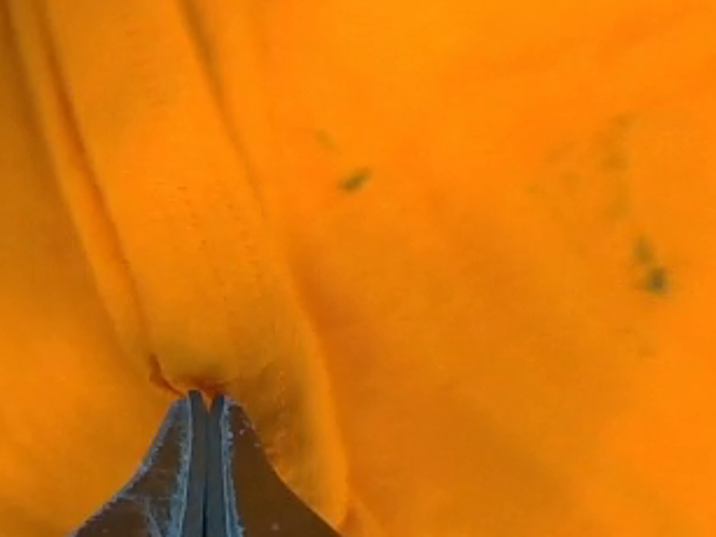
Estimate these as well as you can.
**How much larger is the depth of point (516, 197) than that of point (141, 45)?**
30 mm

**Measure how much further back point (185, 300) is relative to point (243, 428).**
23 mm

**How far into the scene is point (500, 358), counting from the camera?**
183 mm

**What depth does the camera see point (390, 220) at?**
178 mm

